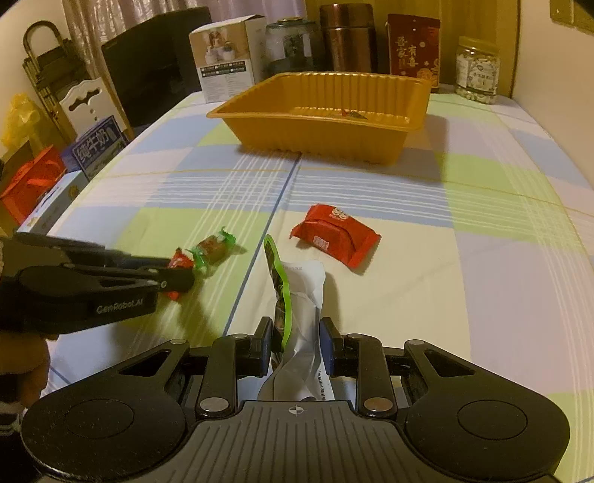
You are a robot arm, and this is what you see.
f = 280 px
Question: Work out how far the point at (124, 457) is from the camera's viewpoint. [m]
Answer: 0.033

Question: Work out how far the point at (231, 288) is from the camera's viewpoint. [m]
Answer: 0.220

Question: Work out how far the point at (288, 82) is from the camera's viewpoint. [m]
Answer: 0.451

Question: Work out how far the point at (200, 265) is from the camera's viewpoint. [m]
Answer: 0.228

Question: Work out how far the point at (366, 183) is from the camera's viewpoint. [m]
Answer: 0.289

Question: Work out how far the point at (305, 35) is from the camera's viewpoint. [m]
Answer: 0.456

